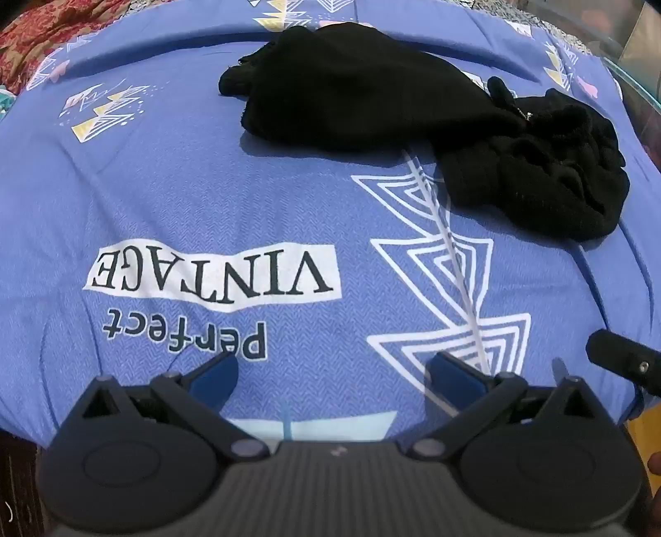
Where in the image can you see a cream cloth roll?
Not in this picture
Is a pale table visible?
Nope
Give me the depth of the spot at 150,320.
139 millimetres
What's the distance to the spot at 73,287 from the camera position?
139 millimetres
